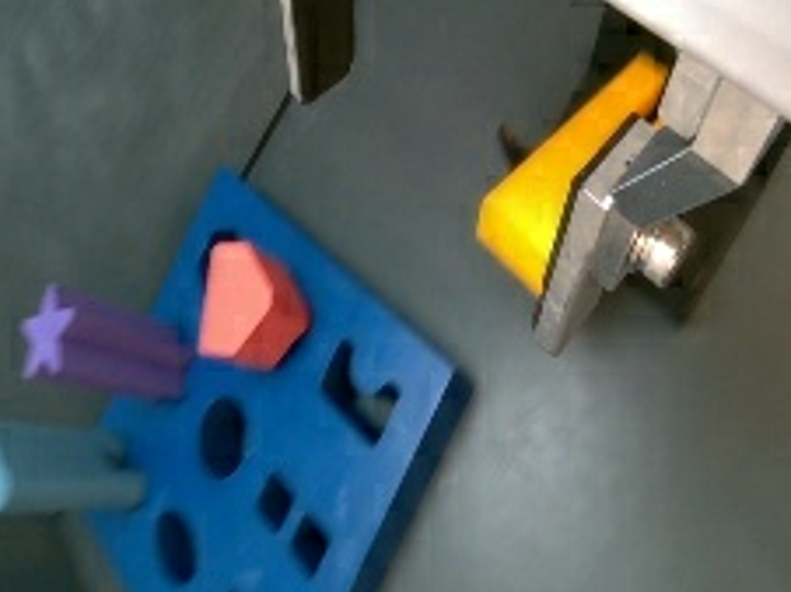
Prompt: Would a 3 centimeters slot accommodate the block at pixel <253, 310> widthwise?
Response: no

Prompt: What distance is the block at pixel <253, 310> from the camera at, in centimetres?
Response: 32.6

